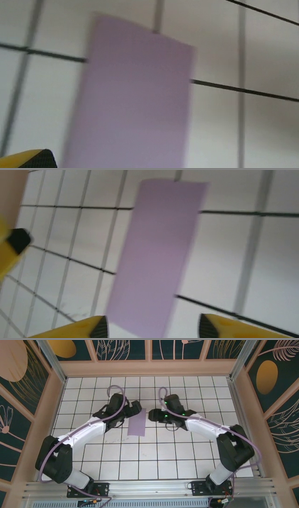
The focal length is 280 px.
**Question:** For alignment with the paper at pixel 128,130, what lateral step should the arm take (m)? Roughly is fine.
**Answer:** 0.05 m left

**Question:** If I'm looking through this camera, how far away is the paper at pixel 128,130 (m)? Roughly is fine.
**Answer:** roughly 0.23 m

